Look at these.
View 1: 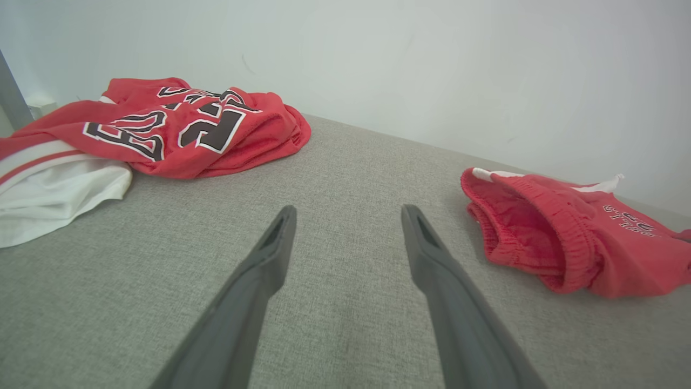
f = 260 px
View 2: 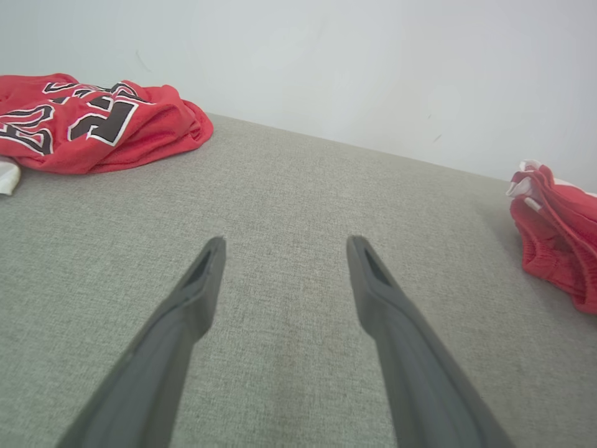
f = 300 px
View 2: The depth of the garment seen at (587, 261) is 0.236 m.
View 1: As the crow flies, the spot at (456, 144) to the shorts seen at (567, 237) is 0.451 m.
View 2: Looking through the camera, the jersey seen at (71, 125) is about 0.263 m away.
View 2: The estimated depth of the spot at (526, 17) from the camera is 0.510 m.
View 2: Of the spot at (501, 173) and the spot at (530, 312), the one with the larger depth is the spot at (501, 173).
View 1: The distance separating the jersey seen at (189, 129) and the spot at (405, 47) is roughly 0.430 m.
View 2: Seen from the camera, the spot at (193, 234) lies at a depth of 0.220 m.
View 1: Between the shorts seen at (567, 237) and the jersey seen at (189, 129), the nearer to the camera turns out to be the shorts.
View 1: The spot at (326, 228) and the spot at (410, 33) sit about 0.453 m from each other.
